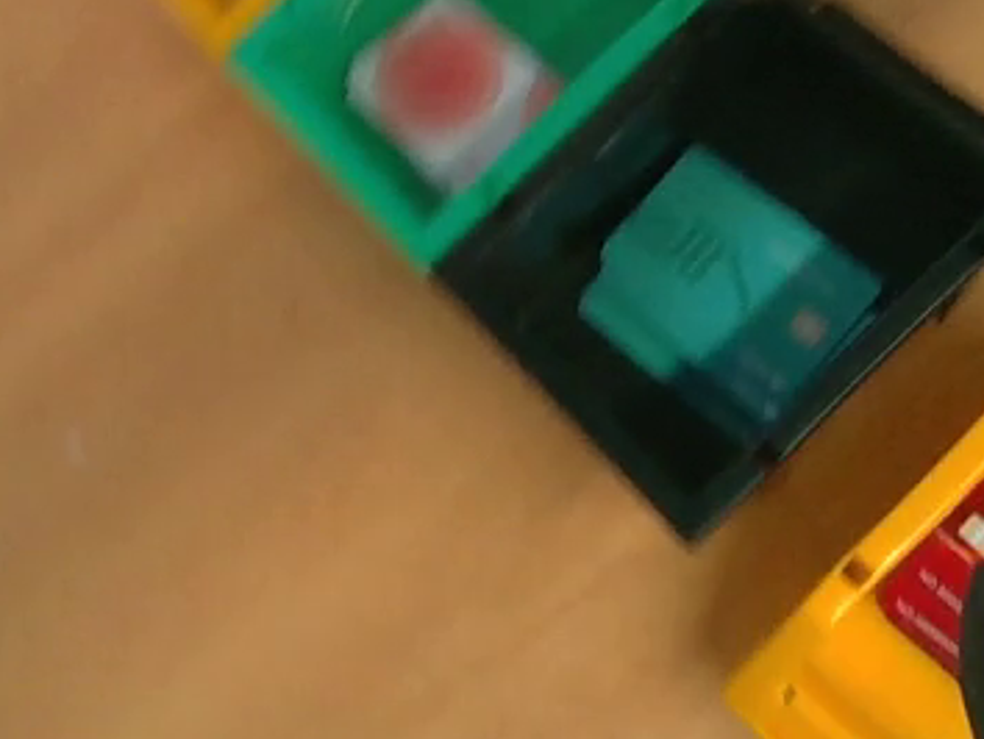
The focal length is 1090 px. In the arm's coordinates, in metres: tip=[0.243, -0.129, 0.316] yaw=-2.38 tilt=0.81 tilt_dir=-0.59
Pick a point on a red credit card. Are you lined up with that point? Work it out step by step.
Red credit card: at (918, 593)
Going straight down, the gripper lands at: (653, 590)
Error right in the image ≈ 0.086 m
Error up in the image ≈ -0.001 m
Image right, in the arm's axes = (cos(yaw), sin(yaw)) = (cos(-2.38), sin(-2.38)) = (-0.724, -0.690)
Image up, in the arm's axes = (-sin(yaw), cos(yaw)) = (0.690, -0.724)
Move = error right · image right + error up · image up = 0.086 · (-0.724, -0.690) + (-0.001) · (0.690, -0.724) = (-0.063, -0.059) m
Goal = tip + move = (0.243, -0.129) + (-0.063, -0.059) = (0.180, -0.188) m
Distance to move = √((-0.063)² + (-0.059)²) = 0.086 m
Lined up (within 0.02 m)? 0.086 ≥ 0.02, so no
